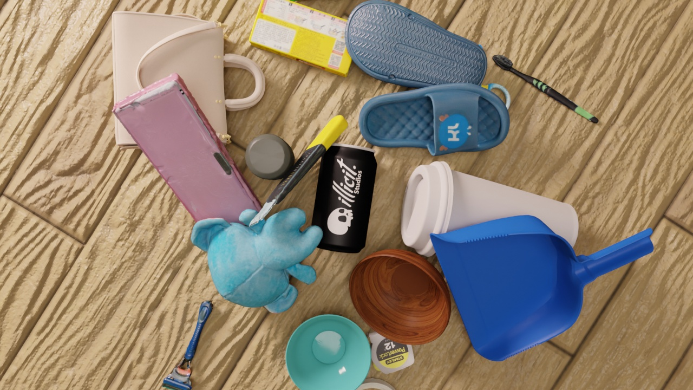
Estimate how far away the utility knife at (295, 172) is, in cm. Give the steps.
Edges: (344, 117), (249, 226)
Actual size across the line of sight ≈ 19.0 cm
Size in pixels = √((344 − 249)² + (226 − 117)²) = 145 px
Focal length ≈ 500 px
Depth = focal length × actual size / size in pixels = 500 × 19.0 / 145 = 65.5 cm
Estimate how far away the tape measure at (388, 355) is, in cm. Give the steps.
Edges: (371, 352), (413, 352)
Actual size across the line of sight ≈ 6.3 cm
Size in pixels = 413 − 371 = 42 px
Depth = focal length × actual size / size in pixels = 500 × 6.3 / 42 = 75.0 cm
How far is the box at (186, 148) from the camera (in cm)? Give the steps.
Edges: (148, 85), (235, 222)
Actual size across the line of sight ≈ 21.6 cm
Size in pixels = √((235 − 148)² + (222 − 85)²) = 162 px
Depth = focal length × actual size / size in pixels = 500 × 21.6 / 162 = 66.7 cm
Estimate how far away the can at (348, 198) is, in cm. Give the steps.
Edges: (350, 144), (334, 251)
Actual size across the line of sight ≈ 15.3 cm
Size in pixels = √((350 − 334)² + (251 − 144)²) = 108 px
Depth = focal length × actual size / size in pixels = 500 × 15.3 / 108 = 70.8 cm
